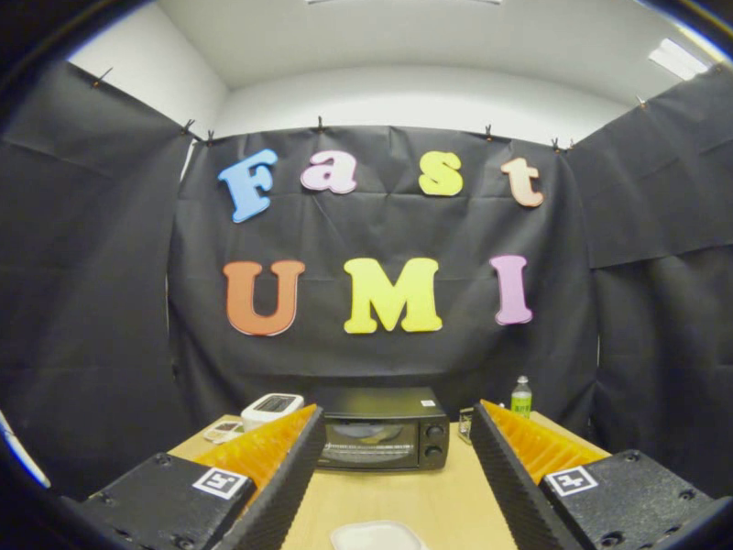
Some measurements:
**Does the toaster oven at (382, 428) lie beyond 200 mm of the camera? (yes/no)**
Yes

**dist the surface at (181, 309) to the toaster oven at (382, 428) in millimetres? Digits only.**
919

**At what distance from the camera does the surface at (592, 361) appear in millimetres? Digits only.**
920

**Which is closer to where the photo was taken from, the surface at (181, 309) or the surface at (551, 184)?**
surface at (181, 309)

